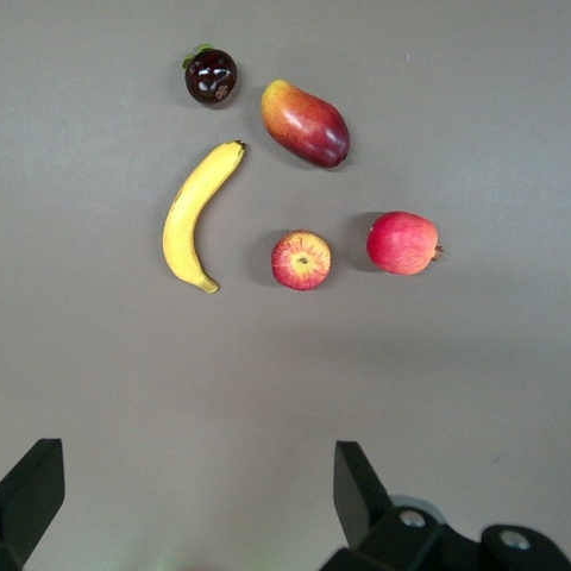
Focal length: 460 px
[request] Which direction, left or right, in the image should the banana at x=196, y=213 be carried to place it onto the apple at x=301, y=258?
[reply] right
[request] If the camera were centred on the banana at x=196, y=213 and should pan to centre the apple at x=301, y=258, which pan direction would be an error, left or right?
[reply] left
